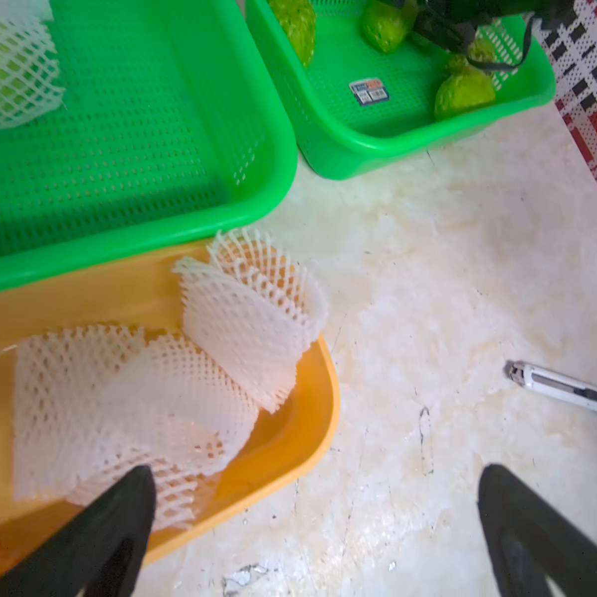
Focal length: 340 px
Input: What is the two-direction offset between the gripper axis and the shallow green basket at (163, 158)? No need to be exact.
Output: Move the gripper 14cm to the left and 5cm up.
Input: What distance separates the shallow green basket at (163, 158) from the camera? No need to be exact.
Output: I'd say 32cm.
